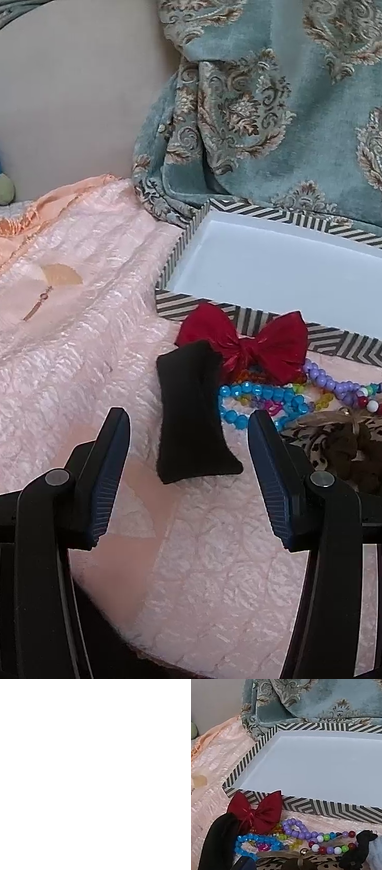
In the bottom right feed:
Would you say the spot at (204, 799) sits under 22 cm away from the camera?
no

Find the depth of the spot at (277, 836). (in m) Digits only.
0.300

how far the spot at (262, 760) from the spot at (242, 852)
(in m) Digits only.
0.234

